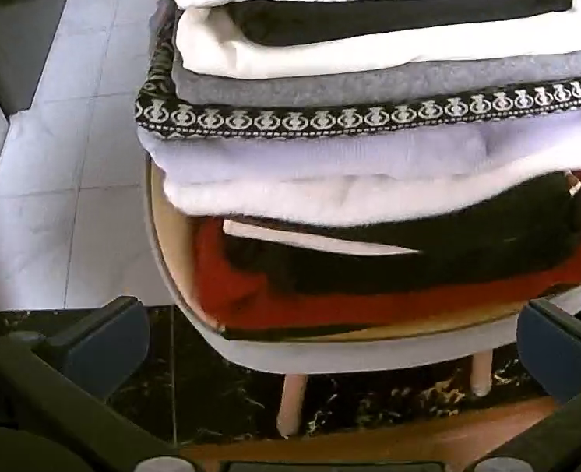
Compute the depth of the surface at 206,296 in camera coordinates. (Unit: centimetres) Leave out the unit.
54.6
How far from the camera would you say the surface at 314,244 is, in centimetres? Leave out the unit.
54.0
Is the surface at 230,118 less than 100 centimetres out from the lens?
Yes.
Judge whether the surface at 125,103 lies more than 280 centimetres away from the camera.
No.
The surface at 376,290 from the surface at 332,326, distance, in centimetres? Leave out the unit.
6.0
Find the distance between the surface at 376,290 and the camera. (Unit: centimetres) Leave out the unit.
57.1
